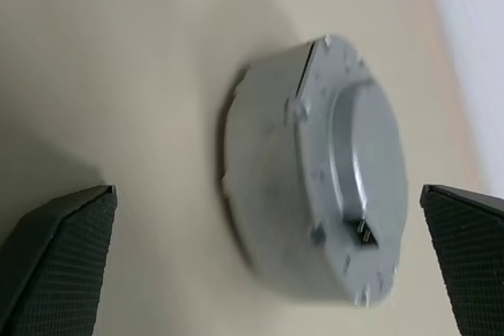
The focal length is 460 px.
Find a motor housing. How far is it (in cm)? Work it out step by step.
Location: (261, 185)
Opposite edges: (311, 299), (320, 37)
Size in the image = √((320 - 311)² + (299 - 37)²) = 262 px
Real size ≈ 7.8 cm
Depth = focal length × real size / size in the image = 460 × 7.8 / 262 = 13.7 cm
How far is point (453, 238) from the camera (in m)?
0.090
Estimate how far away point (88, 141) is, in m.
0.103
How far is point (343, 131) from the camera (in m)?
0.131
